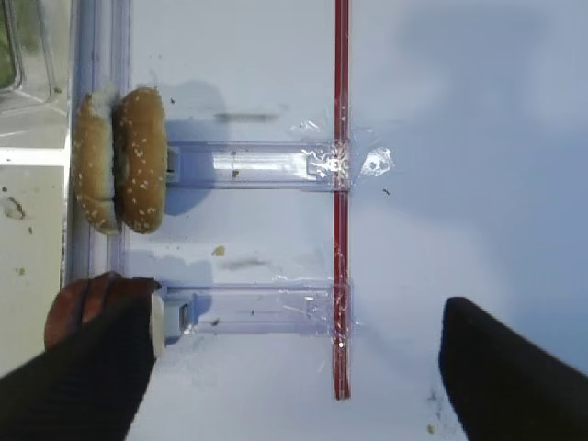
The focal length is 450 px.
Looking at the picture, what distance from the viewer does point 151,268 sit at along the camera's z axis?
333mm

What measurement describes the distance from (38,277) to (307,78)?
0.808 ft

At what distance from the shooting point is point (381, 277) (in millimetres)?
333

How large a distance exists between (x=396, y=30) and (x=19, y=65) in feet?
0.923

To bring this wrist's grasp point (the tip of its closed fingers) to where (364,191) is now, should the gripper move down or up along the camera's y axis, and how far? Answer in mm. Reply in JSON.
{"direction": "up", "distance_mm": 44}

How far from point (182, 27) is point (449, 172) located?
0.229 m

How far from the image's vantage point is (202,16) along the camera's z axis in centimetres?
34.1

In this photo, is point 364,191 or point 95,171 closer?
point 95,171

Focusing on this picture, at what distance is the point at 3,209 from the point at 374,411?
0.309m

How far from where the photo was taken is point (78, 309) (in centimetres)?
26.6

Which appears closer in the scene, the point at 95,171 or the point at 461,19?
the point at 95,171

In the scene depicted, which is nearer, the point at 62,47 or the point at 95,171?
the point at 95,171

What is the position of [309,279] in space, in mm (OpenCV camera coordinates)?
(9, 54, 333)

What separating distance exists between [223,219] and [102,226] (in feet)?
0.304

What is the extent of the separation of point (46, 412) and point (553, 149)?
1.179ft

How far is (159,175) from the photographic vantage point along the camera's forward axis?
9.96 inches

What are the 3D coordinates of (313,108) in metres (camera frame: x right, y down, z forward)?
(0.013, -0.074, 0.339)

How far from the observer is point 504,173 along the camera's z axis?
336mm

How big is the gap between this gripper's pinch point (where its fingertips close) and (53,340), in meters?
0.202

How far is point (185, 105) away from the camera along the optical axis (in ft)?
1.110

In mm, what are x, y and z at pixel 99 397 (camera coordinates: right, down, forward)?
(-40, 39, 92)

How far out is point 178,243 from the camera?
33.4 centimetres

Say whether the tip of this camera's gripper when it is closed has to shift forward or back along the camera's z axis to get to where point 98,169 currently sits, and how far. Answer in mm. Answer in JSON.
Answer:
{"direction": "forward", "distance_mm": 124}

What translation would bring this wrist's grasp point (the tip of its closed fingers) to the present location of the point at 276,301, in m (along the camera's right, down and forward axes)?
(-0.015, 0.037, 0.213)

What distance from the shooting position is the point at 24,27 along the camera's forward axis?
33.0 cm
